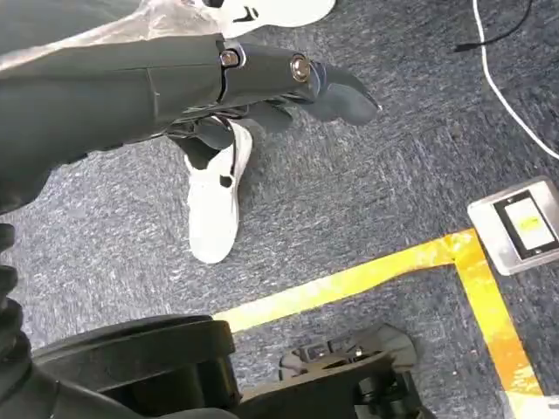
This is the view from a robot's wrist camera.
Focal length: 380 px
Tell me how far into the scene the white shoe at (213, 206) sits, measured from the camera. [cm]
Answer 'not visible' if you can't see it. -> 70.6 centimeters.
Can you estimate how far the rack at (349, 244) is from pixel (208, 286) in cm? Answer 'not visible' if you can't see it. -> not visible
